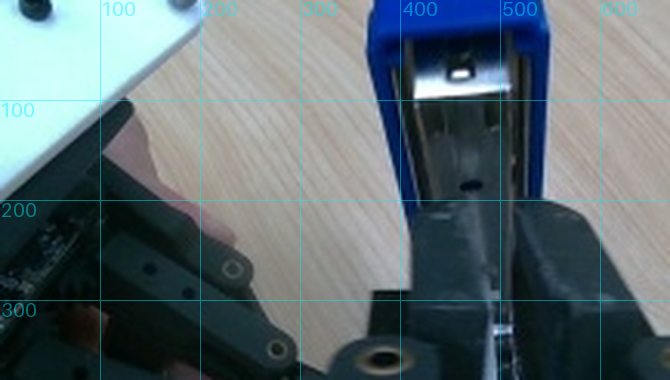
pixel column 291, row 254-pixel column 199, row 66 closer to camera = Pixel column 291, row 254.
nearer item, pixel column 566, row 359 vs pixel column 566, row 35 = Pixel column 566, row 359.
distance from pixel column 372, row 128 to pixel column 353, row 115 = 0.011 meters.
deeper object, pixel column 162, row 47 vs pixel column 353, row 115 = Pixel column 353, row 115.
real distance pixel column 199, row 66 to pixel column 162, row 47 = 0.205 meters.
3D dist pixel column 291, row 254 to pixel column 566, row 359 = 0.173 meters.
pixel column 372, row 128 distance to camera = 0.270 meters.
